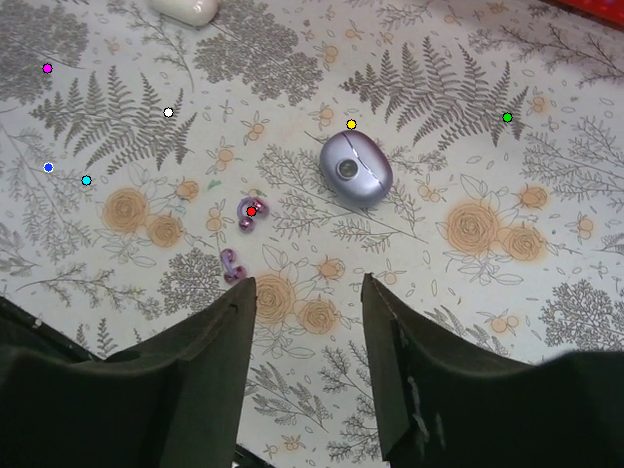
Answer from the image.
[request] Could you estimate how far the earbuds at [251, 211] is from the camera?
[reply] 32.0 centimetres
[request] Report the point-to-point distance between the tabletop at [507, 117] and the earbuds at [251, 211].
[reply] 22.9 centimetres
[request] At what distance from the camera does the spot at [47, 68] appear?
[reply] 35.7 centimetres
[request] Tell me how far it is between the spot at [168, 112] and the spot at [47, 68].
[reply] 13.2 centimetres
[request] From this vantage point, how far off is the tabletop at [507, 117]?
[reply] 31.8 centimetres
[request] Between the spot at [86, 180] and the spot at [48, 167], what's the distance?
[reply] 3.9 centimetres
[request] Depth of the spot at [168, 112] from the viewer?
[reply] 34.1 centimetres
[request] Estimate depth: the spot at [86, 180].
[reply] 33.6 centimetres
